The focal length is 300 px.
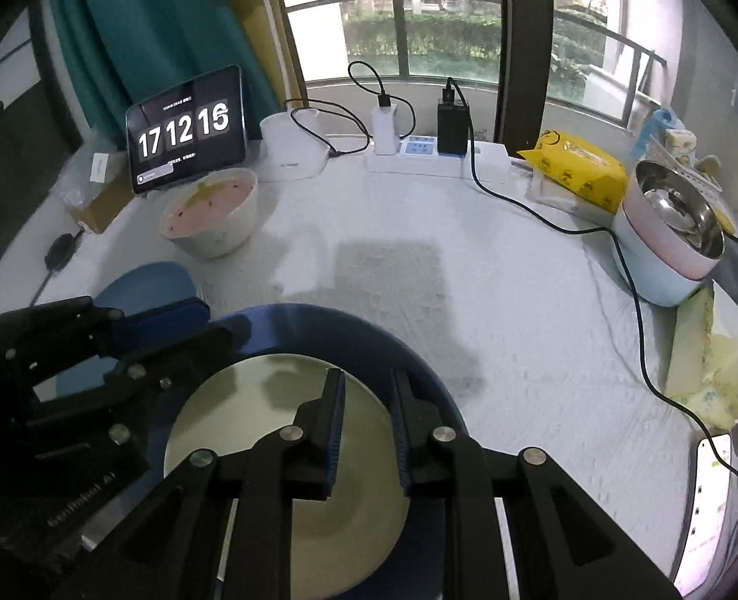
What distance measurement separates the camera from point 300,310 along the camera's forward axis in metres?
0.142

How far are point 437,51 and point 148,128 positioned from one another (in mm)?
1727

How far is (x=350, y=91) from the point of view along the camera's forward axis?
1.542 m

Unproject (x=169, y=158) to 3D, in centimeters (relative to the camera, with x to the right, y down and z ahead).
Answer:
(-33.5, -23.7, 37.6)

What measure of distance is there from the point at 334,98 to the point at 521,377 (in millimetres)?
1974

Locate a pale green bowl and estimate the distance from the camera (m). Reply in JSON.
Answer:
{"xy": [254, 418], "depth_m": 0.138}

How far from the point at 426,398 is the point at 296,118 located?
1.285ft

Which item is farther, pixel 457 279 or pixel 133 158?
pixel 133 158

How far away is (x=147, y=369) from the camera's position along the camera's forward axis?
8.5 centimetres

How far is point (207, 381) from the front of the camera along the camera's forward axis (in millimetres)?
136

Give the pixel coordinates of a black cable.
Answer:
(563, 230)

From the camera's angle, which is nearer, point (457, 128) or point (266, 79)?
point (457, 128)

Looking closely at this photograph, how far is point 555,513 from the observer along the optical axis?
0.044m

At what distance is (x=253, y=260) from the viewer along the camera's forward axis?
0.283 m

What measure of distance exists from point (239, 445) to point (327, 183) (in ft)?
1.030

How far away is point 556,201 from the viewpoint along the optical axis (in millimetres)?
278

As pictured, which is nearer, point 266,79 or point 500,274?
point 500,274

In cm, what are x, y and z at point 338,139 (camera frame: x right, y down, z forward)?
(-4.8, -25.0, 41.6)

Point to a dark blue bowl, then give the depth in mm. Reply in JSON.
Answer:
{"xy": [370, 331], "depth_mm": 132}

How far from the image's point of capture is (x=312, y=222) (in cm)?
31.0
